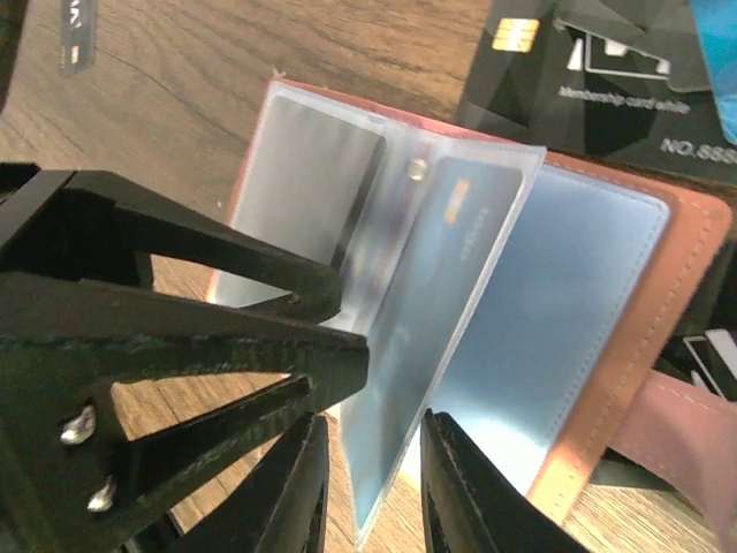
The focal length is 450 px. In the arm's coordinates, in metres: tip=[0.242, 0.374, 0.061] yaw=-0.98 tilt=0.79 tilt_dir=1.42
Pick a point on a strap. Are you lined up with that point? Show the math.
Strap: pixel (676, 431)
Spot straight below the gripper: (388, 432)
Gap right in the image ~ 0.050 m
Gap up in the image ~ 0.000 m
Image right, in the arm's axes = (cos(yaw), sin(yaw)) = (cos(-0.98), sin(-0.98)) = (0.557, -0.830)
Image up, in the arm's axes = (-sin(yaw), cos(yaw)) = (0.830, 0.557)
Move = gap right * image right + gap up * image up = 0.050 * (0.557, -0.830) + 0.000 * (0.830, 0.557) = (0.028, -0.042) m
New position = tip + move = (0.242, 0.374) + (0.028, -0.042) = (0.270, 0.332) m
Distance to move = sqrt(0.028**2 + (-0.042)**2) = 0.050 m
Lined up (within 0.02 m)? 0.050 >= 0.02, so no
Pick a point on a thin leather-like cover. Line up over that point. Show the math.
Thin leather-like cover: pixel (692, 236)
Spot straight below the gripper: (388, 432)
Gap right in the image ~ 0.056 m
Gap up in the image ~ 0.042 m
Image right, in the arm's axes = (cos(yaw), sin(yaw)) = (cos(-0.98), sin(-0.98)) = (0.557, -0.830)
Image up, in the arm's axes = (-sin(yaw), cos(yaw)) = (0.830, 0.557)
Move = gap right * image right + gap up * image up = 0.056 * (0.557, -0.830) + 0.042 * (0.830, 0.557) = (0.066, -0.023) m
New position = tip + move = (0.242, 0.374) + (0.066, -0.023) = (0.308, 0.351) m
Distance to move = sqrt(0.066**2 + (-0.023)**2) = 0.070 m
Already lined up (within 0.02 m)? 0.070 >= 0.02, so no
